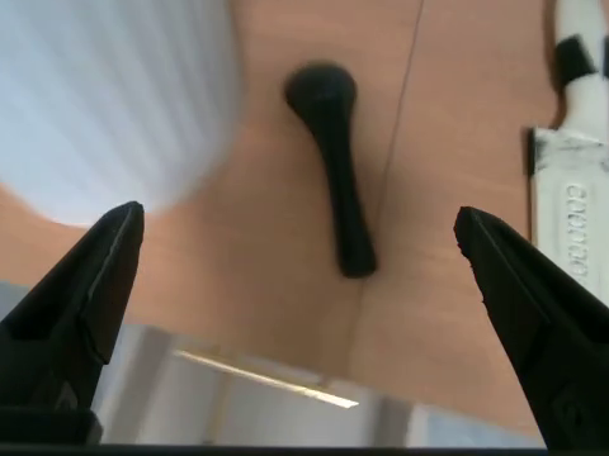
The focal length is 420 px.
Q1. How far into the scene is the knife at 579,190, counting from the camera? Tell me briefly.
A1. The estimated depth of the knife at 579,190 from the camera is 244 mm.

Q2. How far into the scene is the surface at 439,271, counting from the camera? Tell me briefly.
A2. The estimated depth of the surface at 439,271 from the camera is 222 mm.

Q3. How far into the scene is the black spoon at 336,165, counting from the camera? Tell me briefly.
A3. The estimated depth of the black spoon at 336,165 from the camera is 241 mm.

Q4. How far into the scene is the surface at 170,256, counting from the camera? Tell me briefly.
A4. The estimated depth of the surface at 170,256 from the camera is 220 mm.

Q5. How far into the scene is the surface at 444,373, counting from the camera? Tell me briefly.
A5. The estimated depth of the surface at 444,373 from the camera is 203 mm.

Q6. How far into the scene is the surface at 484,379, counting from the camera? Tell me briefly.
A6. The estimated depth of the surface at 484,379 from the camera is 203 mm.

